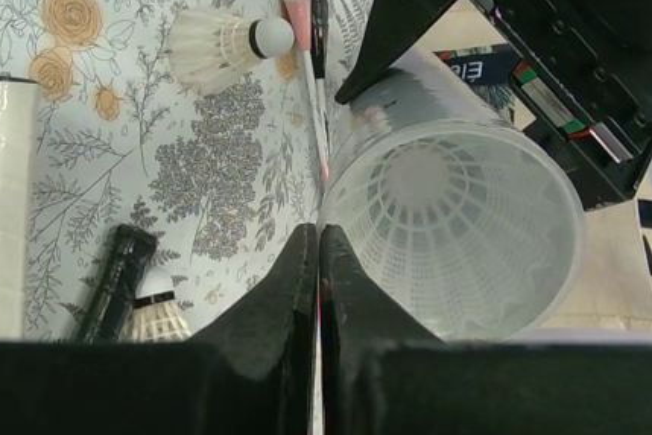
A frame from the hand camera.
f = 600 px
(1) From the camera's perspective, is 'to the right of the white handle seen at (x=6, y=102)' a wrong description of where the shuttlecock seen at (x=216, y=46) is?
Solution: no
(2) Dragging both straight at the camera, does the shuttlecock seen at (x=216, y=46) reach it before the white handle seen at (x=6, y=102)?
Solution: no
(3) If the frame stays fixed, which way must the picture move to put the white handle seen at (x=6, y=102) in the centre, left or right?
Solution: right
